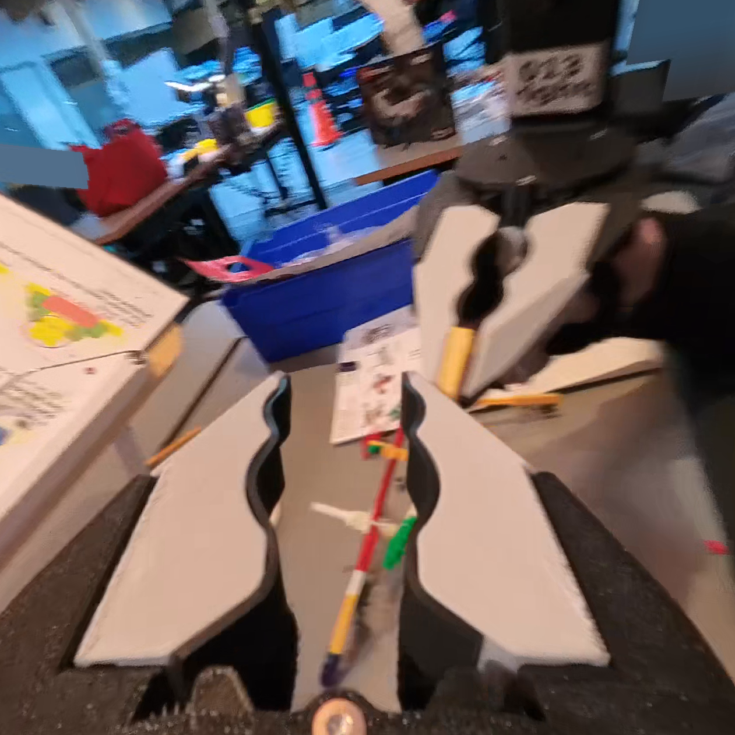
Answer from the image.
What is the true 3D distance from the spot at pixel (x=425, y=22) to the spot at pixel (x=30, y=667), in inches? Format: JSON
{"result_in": 122.9}
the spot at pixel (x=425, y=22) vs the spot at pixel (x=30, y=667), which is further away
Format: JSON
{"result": "spot at pixel (x=425, y=22)"}
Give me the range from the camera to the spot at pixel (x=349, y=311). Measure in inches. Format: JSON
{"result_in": 22.7}
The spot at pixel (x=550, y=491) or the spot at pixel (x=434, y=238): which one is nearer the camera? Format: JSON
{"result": "spot at pixel (x=550, y=491)"}
